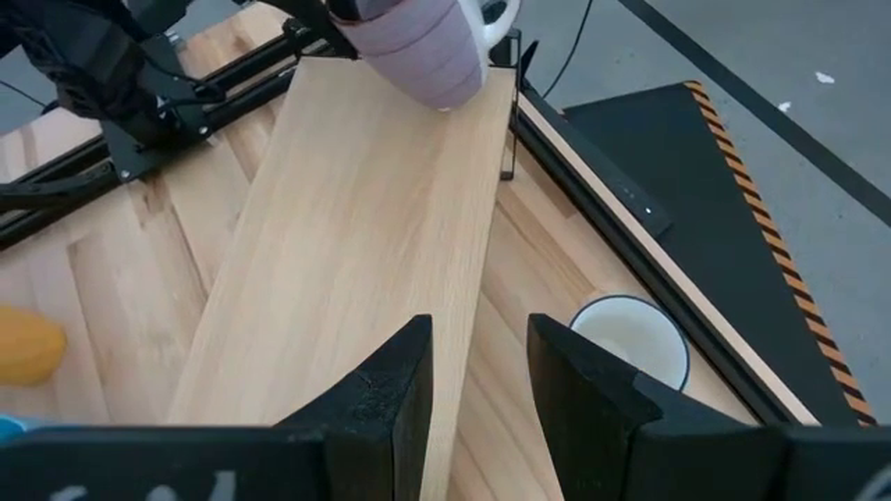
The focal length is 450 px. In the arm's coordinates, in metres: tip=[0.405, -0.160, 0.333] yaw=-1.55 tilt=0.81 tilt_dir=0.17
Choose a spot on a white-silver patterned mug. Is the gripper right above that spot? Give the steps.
White-silver patterned mug: at (429, 56)
Spot straight below the gripper: (508, 428)
Gap right in the picture: about -0.033 m
Gap up in the picture: about 0.205 m
Picture right, in the arm's axes = (cos(yaw), sin(yaw)) = (cos(-1.55), sin(-1.55)) = (0.021, -1.000)
Picture up, in the arm's axes = (-sin(yaw), cos(yaw)) = (1.000, 0.021)
Move = gap right * picture right + gap up * picture up = -0.033 * (0.021, -1.000) + 0.205 * (1.000, 0.021) = (0.204, 0.037) m
Target = tip + move = (0.405, -0.160) + (0.204, 0.037) = (0.609, -0.123) m
Distance to move = sqrt(0.204^2 + 0.037^2) = 0.207 m
Lined up (within 0.02 m)? 0.207 >= 0.02, so no
